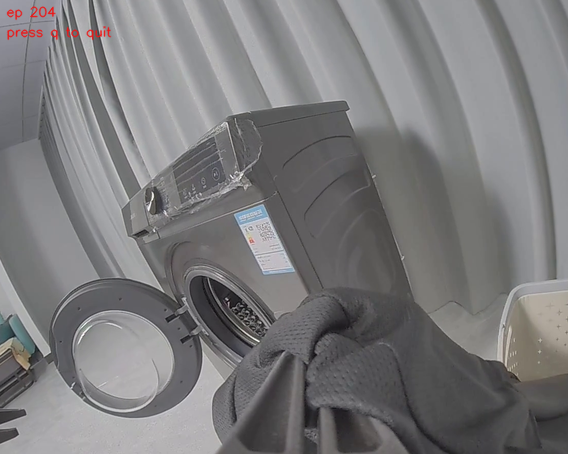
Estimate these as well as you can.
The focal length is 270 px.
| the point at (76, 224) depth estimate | 134.1 inches |
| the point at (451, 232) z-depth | 29.4 inches |
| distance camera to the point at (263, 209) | 14.5 inches |
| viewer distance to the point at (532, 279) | 25.5 inches |
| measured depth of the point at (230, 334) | 29.5 inches |
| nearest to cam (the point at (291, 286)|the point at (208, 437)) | The point at (291, 286) |
